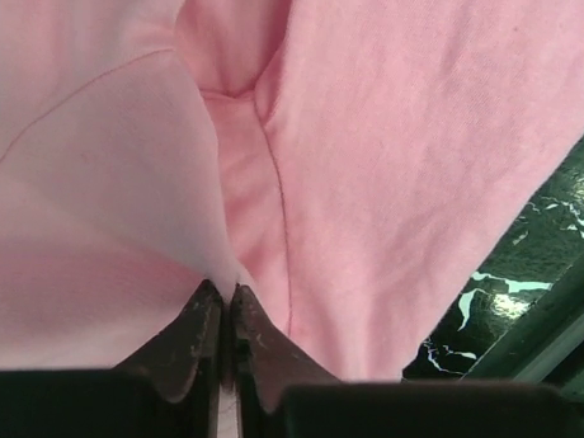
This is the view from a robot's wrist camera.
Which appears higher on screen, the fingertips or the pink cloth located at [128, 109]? The pink cloth located at [128, 109].
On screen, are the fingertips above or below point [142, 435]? Above.
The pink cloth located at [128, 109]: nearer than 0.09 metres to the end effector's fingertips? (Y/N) Y.
